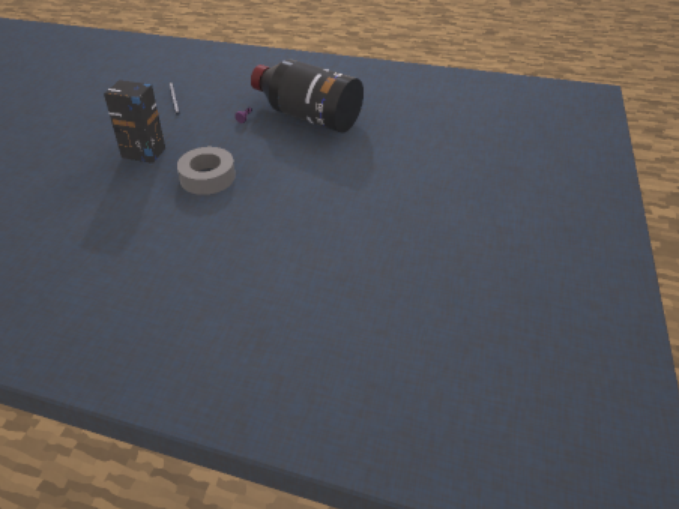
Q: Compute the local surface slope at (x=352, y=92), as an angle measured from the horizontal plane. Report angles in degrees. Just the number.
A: 89
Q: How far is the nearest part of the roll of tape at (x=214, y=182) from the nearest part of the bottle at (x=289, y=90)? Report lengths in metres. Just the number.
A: 0.097
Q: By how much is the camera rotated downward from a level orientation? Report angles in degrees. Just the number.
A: 45
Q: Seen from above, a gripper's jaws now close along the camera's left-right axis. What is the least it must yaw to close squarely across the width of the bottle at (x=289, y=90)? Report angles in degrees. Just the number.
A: 59
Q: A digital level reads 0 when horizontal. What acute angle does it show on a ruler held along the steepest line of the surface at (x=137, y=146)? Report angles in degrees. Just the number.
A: 90
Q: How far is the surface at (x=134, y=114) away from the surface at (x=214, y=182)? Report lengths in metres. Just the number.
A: 0.109
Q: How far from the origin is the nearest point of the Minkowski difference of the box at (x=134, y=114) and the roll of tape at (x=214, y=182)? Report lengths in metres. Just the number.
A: 0.039
